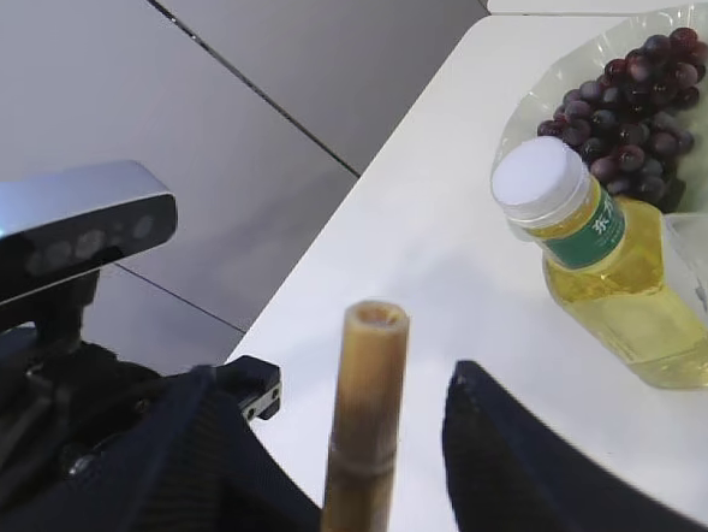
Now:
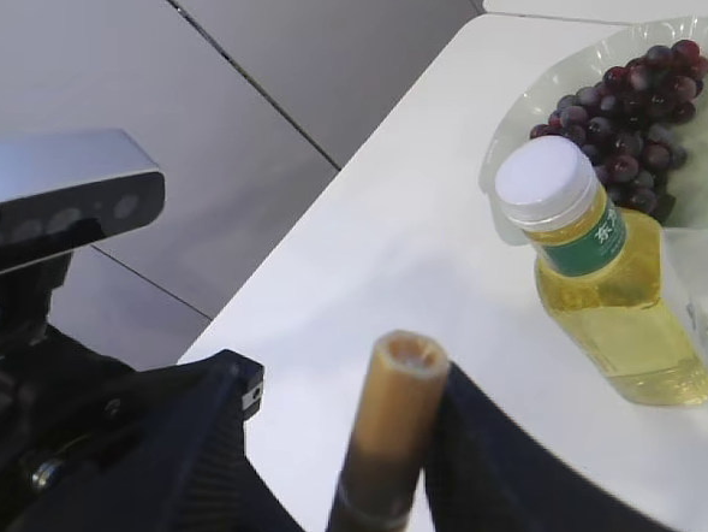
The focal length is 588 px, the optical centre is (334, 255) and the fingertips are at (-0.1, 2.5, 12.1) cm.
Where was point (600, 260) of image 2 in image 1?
[600, 251]
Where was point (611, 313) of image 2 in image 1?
[619, 301]
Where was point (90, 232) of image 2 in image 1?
[113, 252]
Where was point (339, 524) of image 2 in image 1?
[333, 478]
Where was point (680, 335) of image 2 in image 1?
[691, 318]
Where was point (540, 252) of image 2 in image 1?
[543, 247]
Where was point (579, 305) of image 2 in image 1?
[588, 295]
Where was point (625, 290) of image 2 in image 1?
[629, 278]
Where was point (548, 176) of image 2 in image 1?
[541, 175]
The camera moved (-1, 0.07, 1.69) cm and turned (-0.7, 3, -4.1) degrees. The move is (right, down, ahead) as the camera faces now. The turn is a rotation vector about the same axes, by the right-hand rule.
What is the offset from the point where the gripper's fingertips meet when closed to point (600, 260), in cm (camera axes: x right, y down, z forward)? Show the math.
Same point in image 1: (600, 251)
Lens distortion: small
Without the rotation = (600, 251) rotated by (0.7, -3, 4.1) degrees = (564, 262)
Disparity in x = 564 - 600 = -36 px
Pixels from centre = 564 - 334 = 230 px
Depth = (focal length * move right - pixels from centre * move ahead) / disparity = (588 * (-1) - 230 * 1.69) / (-36) = (-588 - 388.7) / (-36) = -976.7 / (-36) = 27.1 cm
Right of the camera = (x - centre x) * depth / focal length = (600 - 334) * 27.1 / 588 = 12.3 cm
Down from the camera = (y - centre y) * depth / focal length = (260 - 255) * 27.1 / 588 = 0.2 cm
Offset = (right, down, depth) - fingertips = (12.3, 0.2, 27.1) - (-0.1, 2.5, 12.1) = (12.4, -2.3, 15.0) cm
Would closing now pinch that exact spot? no
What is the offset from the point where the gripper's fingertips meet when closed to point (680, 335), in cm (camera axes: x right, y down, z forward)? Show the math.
Same point in image 1: (691, 318)
Lens distortion: small
Without the rotation = (691, 318) rotated by (0.7, -3, 4.1) degrees = (645, 333)
Disparity in x = 645 - 680 = -35 px
Pixels from centre = 645 - 334 = 311 px
Depth = (focal length * move right - pixels from centre * move ahead) / disparity = (588 * (-1) - 311 * 1.69) / (-35) = (-588 - 525.59) / (-35) = -1113.59 / (-35) = 31.8 cm
Right of the camera ≈ 18.6 cm
Down from the camera ≈ 4.3 cm
Offset = (right, down, depth) - fingertips = (18.6, 4.3, 31.8) - (-0.1, 2.5, 12.1) = (18.7, 1.8, 19.7) cm
Would closing now pinch that exact spot? no
